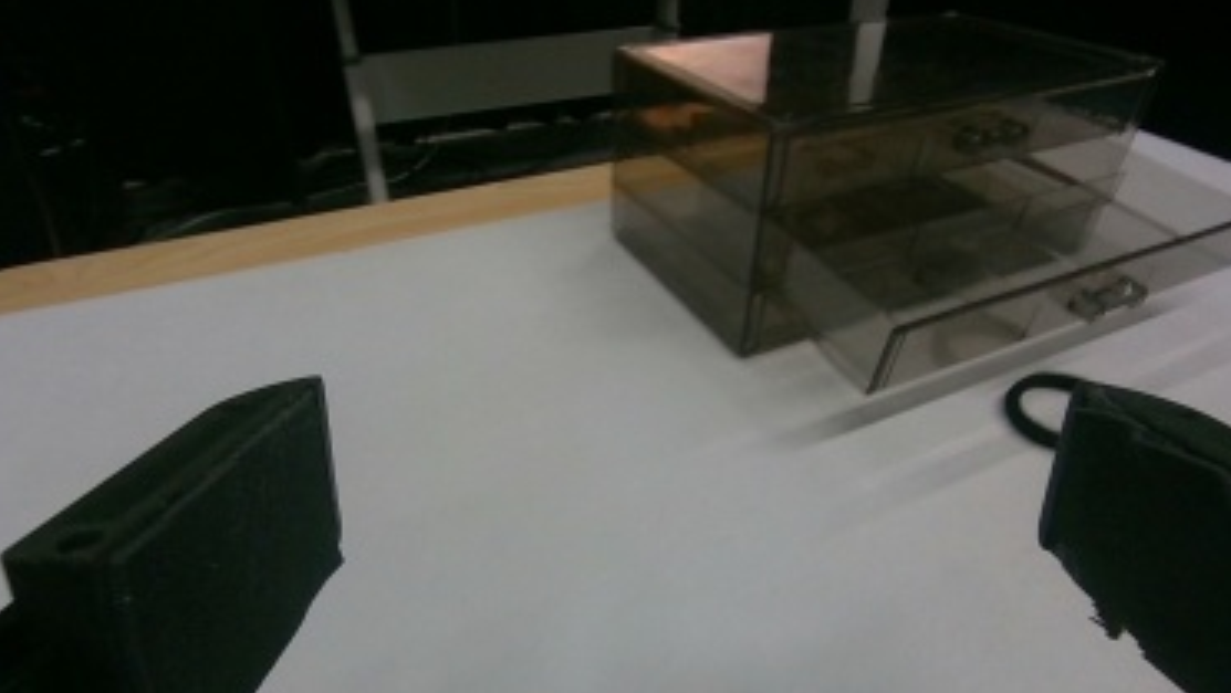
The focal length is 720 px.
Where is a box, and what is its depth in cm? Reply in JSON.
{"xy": [887, 197], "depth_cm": 30.9}
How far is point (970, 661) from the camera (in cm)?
21.3
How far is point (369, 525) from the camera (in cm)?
25.0
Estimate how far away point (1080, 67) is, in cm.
33.9
